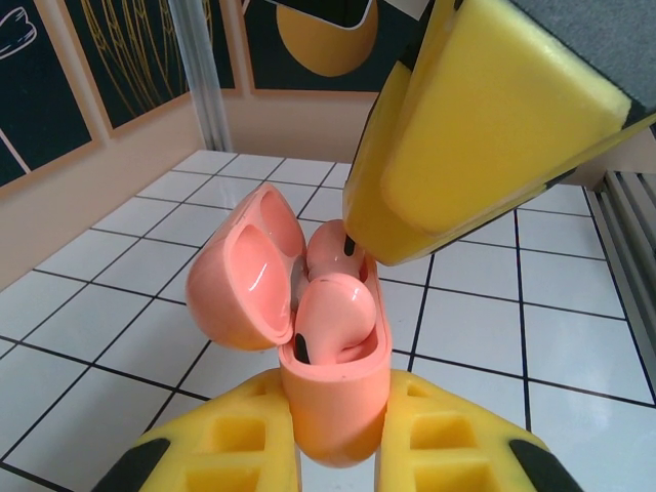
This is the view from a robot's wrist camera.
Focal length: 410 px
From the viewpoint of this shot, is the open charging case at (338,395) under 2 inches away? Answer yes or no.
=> no
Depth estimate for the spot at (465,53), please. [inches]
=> about 2.6 inches
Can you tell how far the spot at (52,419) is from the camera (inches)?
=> about 13.9 inches
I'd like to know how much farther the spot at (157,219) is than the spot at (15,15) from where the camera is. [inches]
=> about 5.5 inches
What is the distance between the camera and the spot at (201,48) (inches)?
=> about 29.5 inches
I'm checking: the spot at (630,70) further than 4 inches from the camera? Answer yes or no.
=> no
